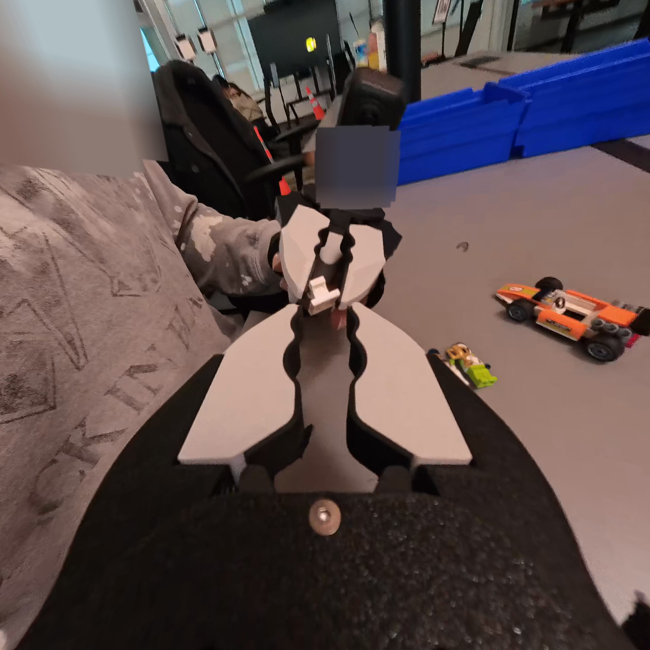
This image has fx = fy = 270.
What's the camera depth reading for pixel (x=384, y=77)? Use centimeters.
Around 18.5 cm.

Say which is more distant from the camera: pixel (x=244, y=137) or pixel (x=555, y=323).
Pixel (x=244, y=137).

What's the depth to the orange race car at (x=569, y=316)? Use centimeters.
Around 24.7 cm.

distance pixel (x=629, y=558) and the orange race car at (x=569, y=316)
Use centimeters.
Around 17.9 cm.

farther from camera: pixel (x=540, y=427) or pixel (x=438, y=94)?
Pixel (x=438, y=94).

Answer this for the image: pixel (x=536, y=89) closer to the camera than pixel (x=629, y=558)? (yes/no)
No.

